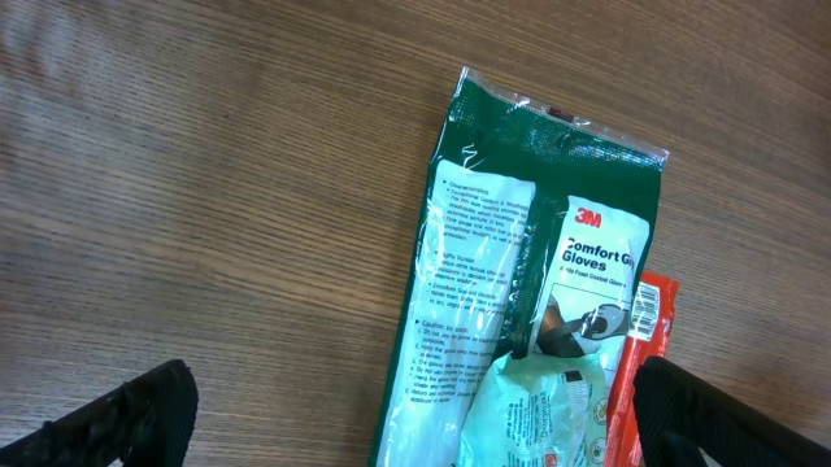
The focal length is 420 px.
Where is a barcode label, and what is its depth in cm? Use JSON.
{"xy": [647, 296], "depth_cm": 23.8}
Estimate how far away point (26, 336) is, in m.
0.17
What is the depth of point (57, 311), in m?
0.17
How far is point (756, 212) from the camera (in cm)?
26.9
